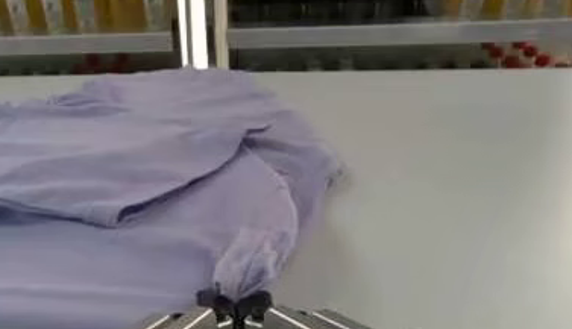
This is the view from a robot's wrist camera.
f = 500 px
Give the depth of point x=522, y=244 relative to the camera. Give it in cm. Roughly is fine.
26 cm

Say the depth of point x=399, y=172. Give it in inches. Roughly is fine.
13 in

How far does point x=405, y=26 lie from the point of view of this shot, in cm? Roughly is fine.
99 cm

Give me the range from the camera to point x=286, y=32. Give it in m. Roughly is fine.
0.98 m

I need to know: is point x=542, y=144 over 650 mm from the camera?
no

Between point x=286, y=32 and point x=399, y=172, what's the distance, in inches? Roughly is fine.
28 in

